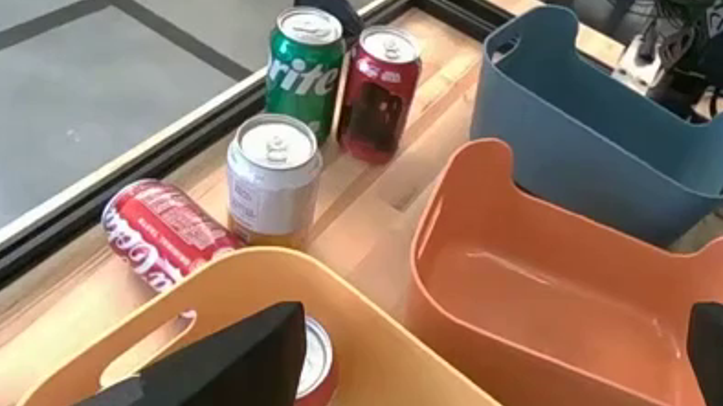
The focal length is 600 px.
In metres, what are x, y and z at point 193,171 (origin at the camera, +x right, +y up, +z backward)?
(-0.148, 0.027, -0.565)

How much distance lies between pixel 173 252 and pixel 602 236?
0.340 m

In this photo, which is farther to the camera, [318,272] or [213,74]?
[213,74]

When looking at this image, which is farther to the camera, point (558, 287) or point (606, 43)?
point (606, 43)

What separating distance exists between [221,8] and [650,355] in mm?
2087

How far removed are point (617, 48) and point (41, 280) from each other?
767 mm

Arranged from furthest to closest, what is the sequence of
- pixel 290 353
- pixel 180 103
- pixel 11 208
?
pixel 180 103, pixel 11 208, pixel 290 353

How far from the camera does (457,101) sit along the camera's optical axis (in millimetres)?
698

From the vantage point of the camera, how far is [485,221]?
528 millimetres

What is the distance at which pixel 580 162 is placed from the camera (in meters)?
0.527

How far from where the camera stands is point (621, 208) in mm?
527

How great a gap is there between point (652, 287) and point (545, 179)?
0.144 m

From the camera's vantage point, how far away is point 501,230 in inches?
20.81

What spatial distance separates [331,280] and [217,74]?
1.752m

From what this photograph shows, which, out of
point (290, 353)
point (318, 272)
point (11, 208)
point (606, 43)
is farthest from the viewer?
point (11, 208)

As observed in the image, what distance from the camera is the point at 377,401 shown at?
0.394m

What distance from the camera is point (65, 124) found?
1760 millimetres

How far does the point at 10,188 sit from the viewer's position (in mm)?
1590

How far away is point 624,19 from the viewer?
88.97 inches

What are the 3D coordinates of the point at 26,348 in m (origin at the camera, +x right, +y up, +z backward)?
(-0.224, -0.099, -0.435)

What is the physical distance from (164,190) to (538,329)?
0.321 metres

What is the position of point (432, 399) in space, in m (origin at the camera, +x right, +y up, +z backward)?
(0.043, -0.119, -0.353)
